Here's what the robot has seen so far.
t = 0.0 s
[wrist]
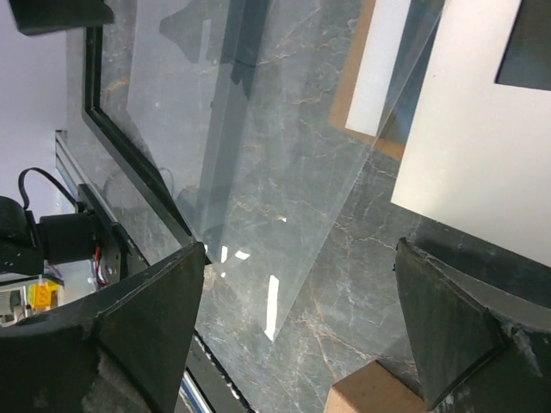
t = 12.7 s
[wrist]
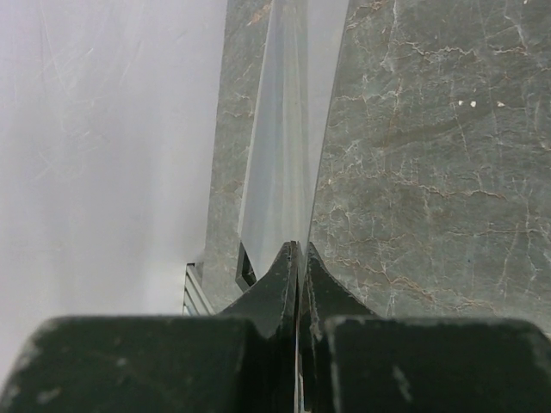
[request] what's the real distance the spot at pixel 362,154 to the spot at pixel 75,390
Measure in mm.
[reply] It's about 227 mm.
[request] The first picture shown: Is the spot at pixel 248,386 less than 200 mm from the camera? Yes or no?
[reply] No.
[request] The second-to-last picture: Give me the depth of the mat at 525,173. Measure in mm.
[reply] The camera is 111 mm from the mat at 525,173.
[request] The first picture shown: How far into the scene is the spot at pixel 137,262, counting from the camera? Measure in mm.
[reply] The depth is 415 mm.
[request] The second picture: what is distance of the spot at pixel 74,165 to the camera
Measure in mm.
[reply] 535 mm from the camera.
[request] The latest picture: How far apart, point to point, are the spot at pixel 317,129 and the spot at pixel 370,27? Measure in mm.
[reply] It comes to 85 mm.
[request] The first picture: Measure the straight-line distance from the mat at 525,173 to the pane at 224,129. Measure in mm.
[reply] Just about 185 mm.
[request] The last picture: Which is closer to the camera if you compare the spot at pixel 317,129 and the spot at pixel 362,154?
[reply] The spot at pixel 362,154 is closer.
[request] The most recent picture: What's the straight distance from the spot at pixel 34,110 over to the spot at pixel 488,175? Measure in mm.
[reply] They're about 538 mm apart.
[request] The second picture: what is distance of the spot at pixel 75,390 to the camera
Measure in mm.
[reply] I'd estimate 31 mm.
